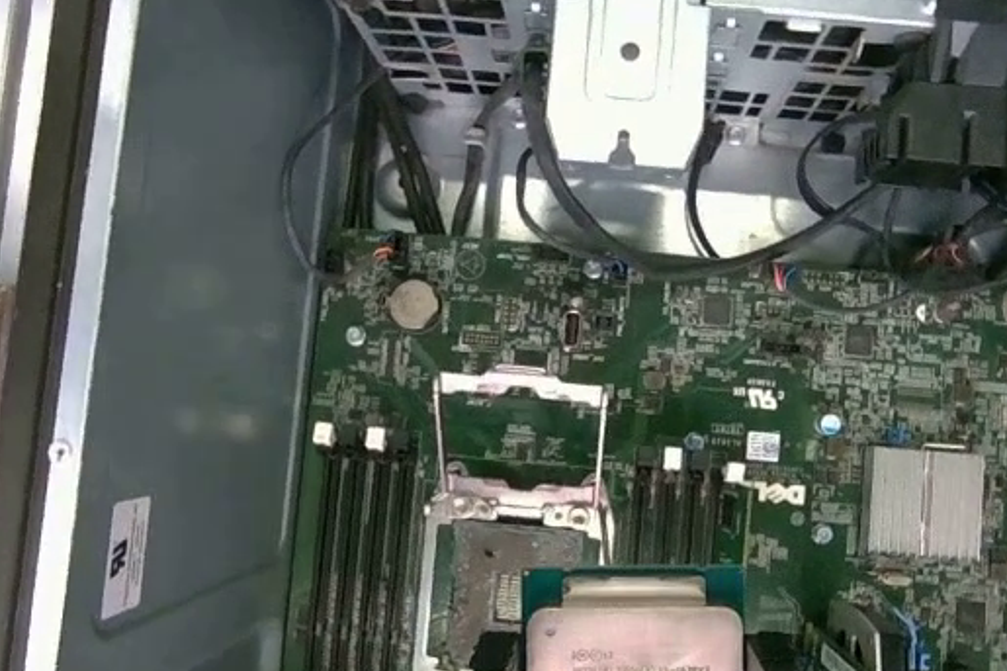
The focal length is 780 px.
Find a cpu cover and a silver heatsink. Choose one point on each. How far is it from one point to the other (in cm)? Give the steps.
Cpu cover: at (526, 384), depth ≈ 31.2 cm
Silver heatsink: at (925, 499), depth ≈ 30.1 cm
Difference across the image ≈ 16.3 cm
Depth difference = 31.2 - 30.1 = 1.1 cm
Distance = sqrt(difference across the image^2 + depth difference^2) = sqrt(16.3^2 + 1.1^2) = 16.3 cm
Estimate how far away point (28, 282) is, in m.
0.168
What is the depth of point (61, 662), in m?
0.180
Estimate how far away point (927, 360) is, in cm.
31.3
